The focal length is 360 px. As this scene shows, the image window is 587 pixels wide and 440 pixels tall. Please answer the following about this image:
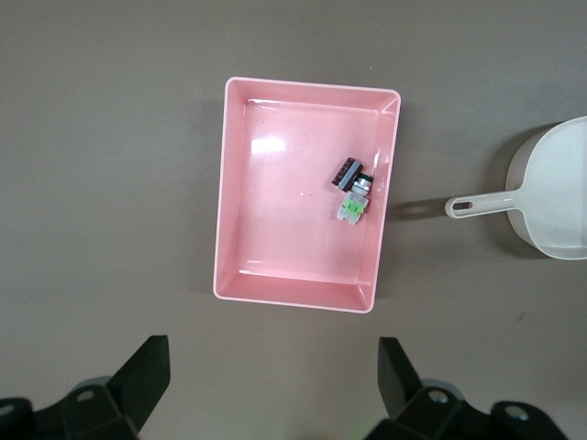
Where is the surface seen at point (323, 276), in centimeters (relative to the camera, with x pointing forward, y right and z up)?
(62.7, 4.7, -9.2)

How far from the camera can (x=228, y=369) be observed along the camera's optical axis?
661 mm

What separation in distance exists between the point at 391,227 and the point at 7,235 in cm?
68.1

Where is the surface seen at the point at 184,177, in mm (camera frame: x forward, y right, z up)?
(607, -191, 80)

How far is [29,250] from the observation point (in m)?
0.635

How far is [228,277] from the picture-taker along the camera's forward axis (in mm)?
590

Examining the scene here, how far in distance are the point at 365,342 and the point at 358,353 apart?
2.5cm

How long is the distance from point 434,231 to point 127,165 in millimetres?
540

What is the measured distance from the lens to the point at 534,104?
0.575m

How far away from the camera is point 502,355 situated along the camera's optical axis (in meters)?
0.643

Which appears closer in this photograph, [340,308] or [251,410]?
[340,308]

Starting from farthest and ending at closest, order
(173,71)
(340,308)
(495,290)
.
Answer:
(495,290), (173,71), (340,308)

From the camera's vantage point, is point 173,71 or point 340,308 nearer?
point 340,308

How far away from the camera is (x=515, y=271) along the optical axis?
0.619 meters

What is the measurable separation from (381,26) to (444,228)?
0.348m

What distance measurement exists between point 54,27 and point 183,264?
0.441 m

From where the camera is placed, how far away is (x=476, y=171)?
1.950ft

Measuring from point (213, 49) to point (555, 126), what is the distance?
55.4 cm

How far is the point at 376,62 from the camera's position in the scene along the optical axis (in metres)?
0.570

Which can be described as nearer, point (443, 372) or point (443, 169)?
point (443, 169)

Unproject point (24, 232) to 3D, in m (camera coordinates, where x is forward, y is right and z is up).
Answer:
(0.630, -0.486, -0.015)

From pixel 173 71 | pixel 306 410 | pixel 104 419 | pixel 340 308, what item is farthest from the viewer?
pixel 306 410

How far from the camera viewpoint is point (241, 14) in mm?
564
